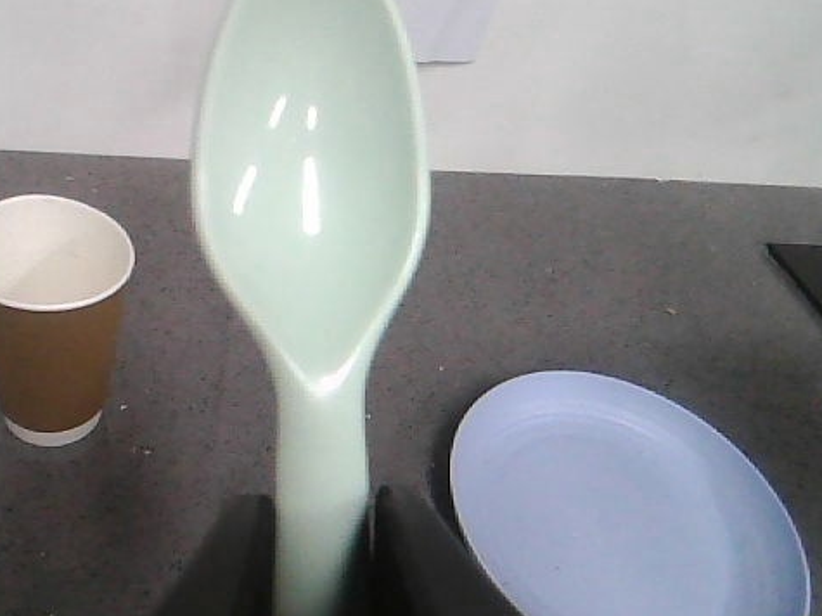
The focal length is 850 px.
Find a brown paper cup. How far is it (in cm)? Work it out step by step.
Location: (44, 262)
Edges: (24, 195), (97, 421)
Size in pixels = √((97 - 24)² + (421 - 195)²) = 237 px
Real size ≈ 13.9 cm
Depth = focal length × real size / size in pixels = 850 × 13.9 / 237 = 49.9 cm
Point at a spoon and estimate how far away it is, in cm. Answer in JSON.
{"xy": [308, 172], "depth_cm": 13.7}
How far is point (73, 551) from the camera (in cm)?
46.7
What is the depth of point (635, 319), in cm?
70.4
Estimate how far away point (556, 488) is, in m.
0.55
